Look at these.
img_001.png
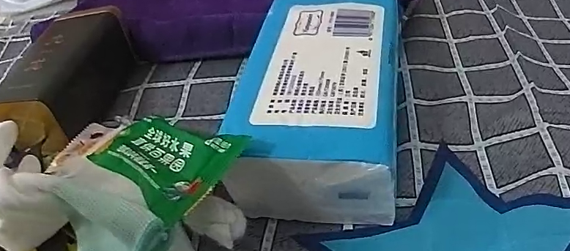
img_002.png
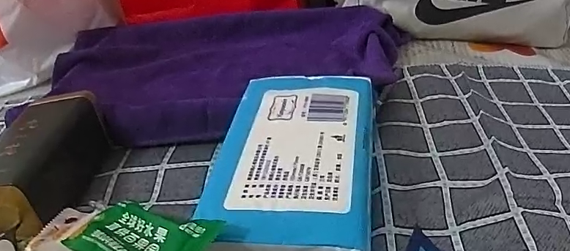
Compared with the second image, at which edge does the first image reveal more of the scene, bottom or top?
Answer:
Bottom
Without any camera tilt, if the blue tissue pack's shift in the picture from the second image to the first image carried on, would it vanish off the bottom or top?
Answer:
Top
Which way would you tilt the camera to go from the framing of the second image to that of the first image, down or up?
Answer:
Down
